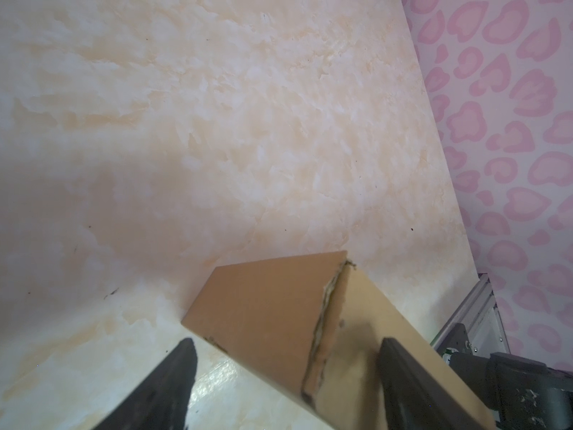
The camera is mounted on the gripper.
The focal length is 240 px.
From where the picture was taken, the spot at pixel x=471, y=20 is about 21 in away.
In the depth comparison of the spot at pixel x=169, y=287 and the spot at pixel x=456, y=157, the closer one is the spot at pixel x=169, y=287.
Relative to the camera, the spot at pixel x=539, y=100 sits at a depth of 19 in.
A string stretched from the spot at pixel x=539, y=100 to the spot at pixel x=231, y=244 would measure 26 in.
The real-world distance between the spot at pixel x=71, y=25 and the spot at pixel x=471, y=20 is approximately 29 in.
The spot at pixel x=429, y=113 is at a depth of 23 in.
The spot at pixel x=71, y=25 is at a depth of 7 in.
